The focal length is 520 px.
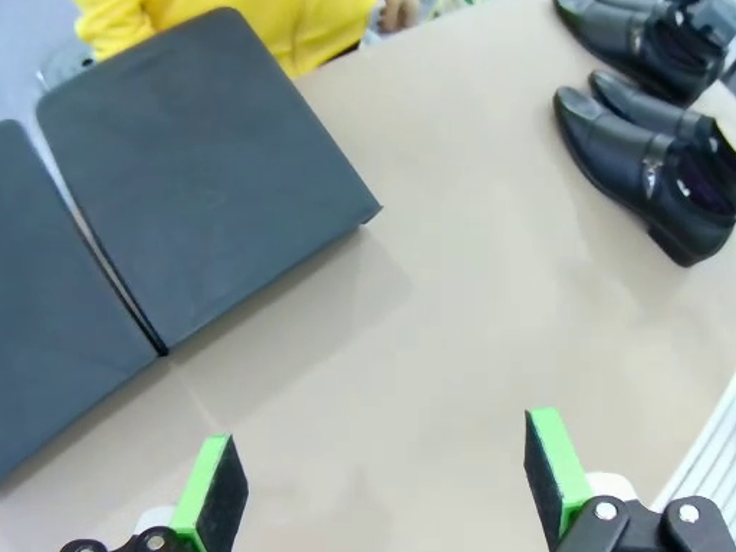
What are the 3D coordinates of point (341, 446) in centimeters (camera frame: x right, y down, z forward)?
(-2.2, 14.2, 41.9)

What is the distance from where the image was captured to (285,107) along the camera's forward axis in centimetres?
43.7

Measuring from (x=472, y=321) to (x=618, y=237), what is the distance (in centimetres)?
22.1

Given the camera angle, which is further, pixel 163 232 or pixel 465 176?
pixel 465 176

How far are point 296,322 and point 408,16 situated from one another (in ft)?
2.049

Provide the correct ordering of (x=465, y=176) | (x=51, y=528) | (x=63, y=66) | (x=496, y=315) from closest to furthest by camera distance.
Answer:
(x=51, y=528)
(x=496, y=315)
(x=465, y=176)
(x=63, y=66)

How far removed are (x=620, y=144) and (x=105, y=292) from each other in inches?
21.30

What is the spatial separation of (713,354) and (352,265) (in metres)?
0.430

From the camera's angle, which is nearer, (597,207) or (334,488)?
(334,488)

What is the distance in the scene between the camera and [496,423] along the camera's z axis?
1.464 feet

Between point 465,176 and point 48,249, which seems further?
point 465,176

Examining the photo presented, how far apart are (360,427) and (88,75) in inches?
15.20

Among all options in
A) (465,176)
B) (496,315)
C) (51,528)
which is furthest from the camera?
(465,176)

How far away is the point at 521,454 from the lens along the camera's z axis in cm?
43.8

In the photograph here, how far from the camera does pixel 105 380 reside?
35.0 centimetres

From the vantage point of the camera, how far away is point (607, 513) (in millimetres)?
89

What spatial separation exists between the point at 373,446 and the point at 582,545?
355mm

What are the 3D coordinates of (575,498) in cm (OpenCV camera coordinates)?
(4.4, 4.7, 9.7)

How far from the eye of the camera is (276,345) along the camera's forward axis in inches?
17.52

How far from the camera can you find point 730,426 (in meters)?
0.623

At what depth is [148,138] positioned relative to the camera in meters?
0.394

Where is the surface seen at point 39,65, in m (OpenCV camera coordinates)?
(-1.252, -0.808, 1.601)

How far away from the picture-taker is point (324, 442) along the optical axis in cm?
41.8
